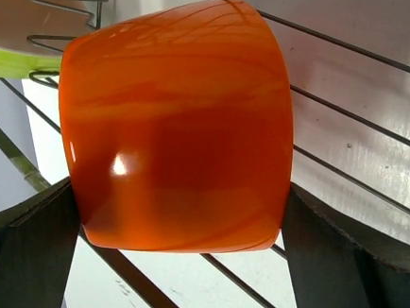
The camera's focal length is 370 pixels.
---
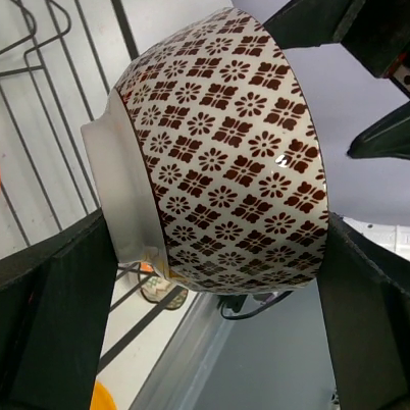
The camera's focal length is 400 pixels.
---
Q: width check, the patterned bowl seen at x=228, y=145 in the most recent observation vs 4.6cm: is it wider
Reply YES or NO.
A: YES.
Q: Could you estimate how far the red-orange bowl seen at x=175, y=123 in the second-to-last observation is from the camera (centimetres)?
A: ~11cm.
